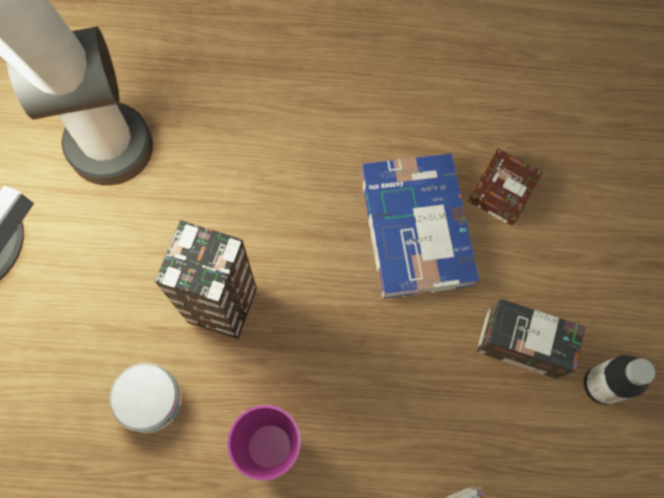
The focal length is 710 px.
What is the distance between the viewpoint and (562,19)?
1135mm

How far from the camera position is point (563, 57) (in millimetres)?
1112

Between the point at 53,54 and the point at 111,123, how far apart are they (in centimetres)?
21.6

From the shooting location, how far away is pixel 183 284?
2.512 ft

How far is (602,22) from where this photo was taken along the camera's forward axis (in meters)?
1.14

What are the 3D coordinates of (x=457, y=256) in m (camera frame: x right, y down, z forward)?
(0.173, 0.011, 0.975)

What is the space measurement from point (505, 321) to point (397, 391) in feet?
0.56

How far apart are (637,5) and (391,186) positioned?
542 millimetres

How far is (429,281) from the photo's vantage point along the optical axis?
3.160ft

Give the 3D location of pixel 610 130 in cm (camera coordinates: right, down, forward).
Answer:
(43.0, -18.3, 107.3)

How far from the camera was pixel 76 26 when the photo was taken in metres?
1.11

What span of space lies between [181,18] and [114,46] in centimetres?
11.0

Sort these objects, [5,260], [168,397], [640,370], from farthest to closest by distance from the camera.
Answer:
[5,260]
[168,397]
[640,370]

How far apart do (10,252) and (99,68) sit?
31.0 cm

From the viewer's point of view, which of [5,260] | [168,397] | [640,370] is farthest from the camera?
[5,260]

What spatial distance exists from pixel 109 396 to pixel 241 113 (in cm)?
44.4

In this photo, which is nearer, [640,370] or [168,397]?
[640,370]

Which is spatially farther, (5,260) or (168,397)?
(5,260)

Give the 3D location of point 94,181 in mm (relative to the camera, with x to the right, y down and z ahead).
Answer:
(-330, -95, 1008)

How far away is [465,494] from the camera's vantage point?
0.84m

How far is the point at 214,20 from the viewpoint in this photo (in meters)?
1.12

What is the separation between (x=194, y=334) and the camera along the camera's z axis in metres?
0.96
